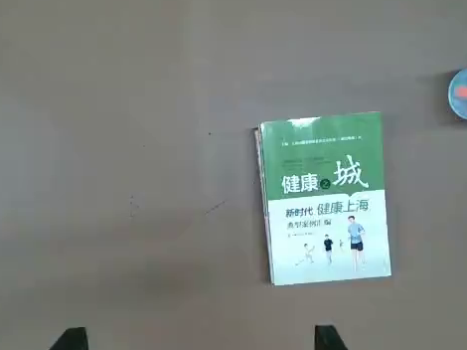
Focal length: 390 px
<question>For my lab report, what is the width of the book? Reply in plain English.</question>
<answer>The book is approximately 17.8cm in width.</answer>
